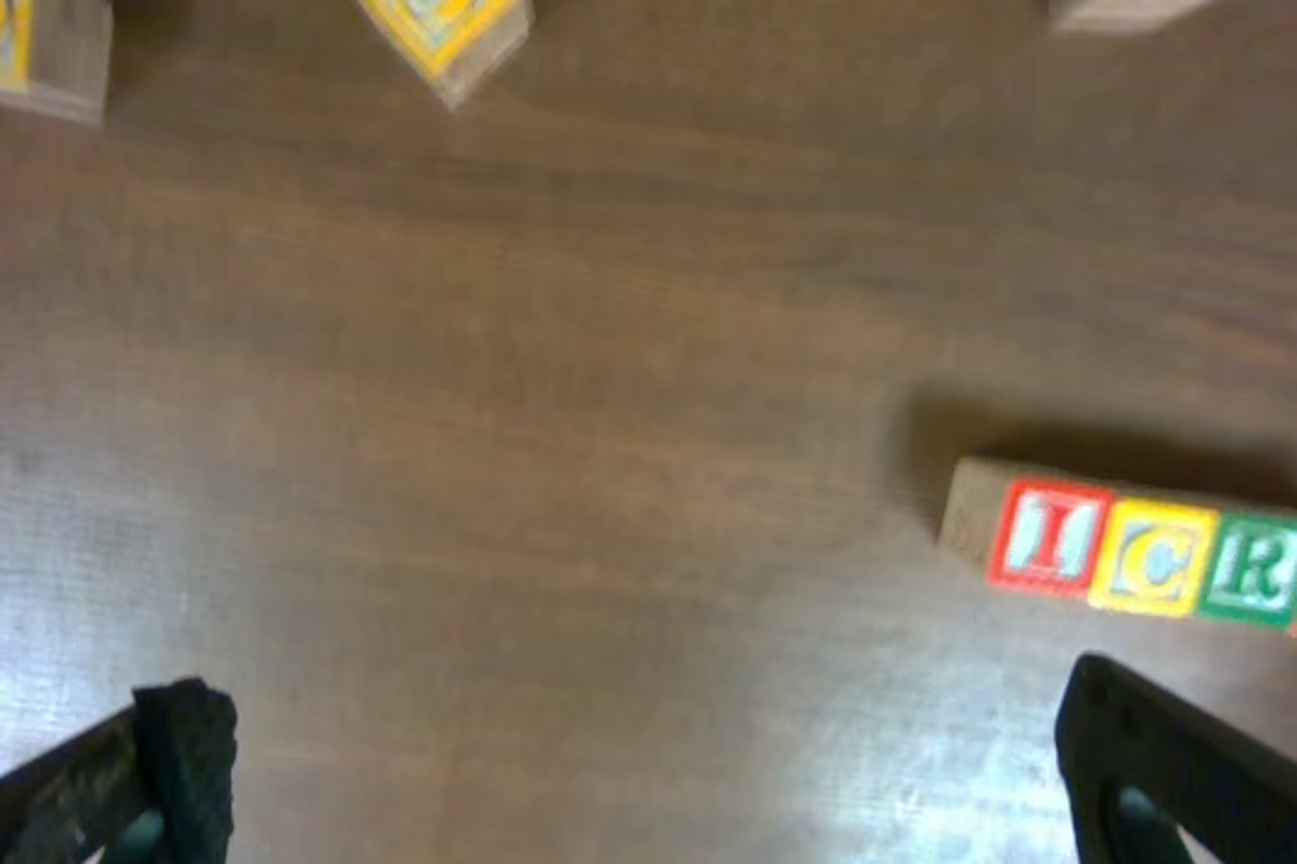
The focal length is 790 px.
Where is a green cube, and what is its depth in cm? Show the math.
Location: (1266, 546)
Opposite edges: (1244, 622), (1274, 519)
Apparent size = √((1274 - 1244)² + (622 - 519)²) = 107 px
Real size ≈ 3.0 cm
Depth = focal length × real size / apparent size = 790 × 3.0 / 107 = 22.1 cm
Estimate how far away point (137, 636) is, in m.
0.234
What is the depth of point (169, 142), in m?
0.213
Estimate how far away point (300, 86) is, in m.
0.215
